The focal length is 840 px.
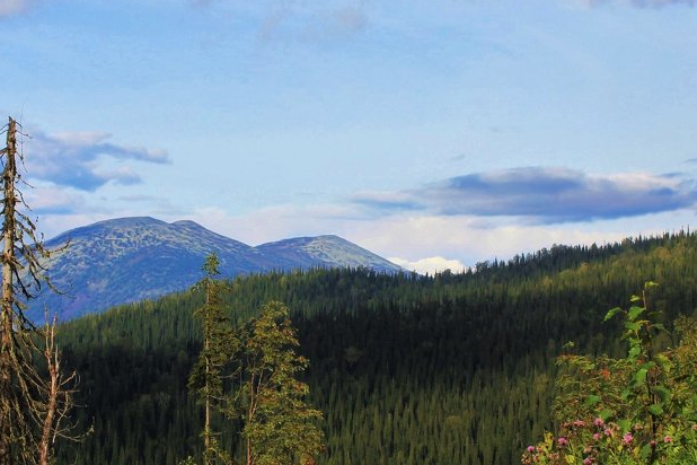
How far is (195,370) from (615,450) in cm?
3412

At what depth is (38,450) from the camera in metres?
18.6

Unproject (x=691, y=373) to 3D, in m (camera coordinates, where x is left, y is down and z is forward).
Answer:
(-3.02, 1.25, 7.82)

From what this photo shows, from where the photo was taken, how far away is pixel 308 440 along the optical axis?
115 ft

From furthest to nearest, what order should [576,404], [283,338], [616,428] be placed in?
[283,338] → [576,404] → [616,428]

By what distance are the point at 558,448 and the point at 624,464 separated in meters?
2.18

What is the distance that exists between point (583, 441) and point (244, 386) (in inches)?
1204

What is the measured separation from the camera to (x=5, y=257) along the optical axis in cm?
1745

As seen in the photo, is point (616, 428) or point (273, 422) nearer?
point (616, 428)

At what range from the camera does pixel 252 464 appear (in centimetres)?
3495

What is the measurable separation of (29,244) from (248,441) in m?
19.3

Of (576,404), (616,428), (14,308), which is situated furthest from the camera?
(576,404)

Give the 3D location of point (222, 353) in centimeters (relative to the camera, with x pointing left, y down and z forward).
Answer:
(588, 560, 3840)

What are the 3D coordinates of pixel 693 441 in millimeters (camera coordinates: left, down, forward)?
(-2351, 1442, 6063)

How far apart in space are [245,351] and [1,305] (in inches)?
938

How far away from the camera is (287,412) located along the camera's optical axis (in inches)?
1404

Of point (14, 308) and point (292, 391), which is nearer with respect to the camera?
point (14, 308)

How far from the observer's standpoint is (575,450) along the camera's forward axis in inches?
285

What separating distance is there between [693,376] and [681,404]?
0.57 metres

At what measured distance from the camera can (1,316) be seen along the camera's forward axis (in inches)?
684

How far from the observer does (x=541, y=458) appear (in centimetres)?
765

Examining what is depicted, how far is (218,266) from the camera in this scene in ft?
131
